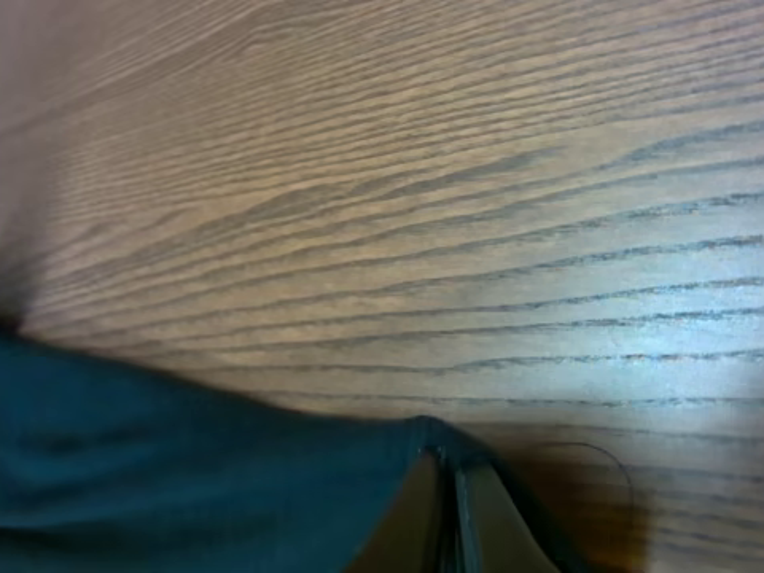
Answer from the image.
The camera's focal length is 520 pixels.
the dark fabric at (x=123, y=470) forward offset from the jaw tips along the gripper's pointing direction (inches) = 4.2
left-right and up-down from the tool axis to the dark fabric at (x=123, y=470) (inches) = 5.9 left; 4.1 down
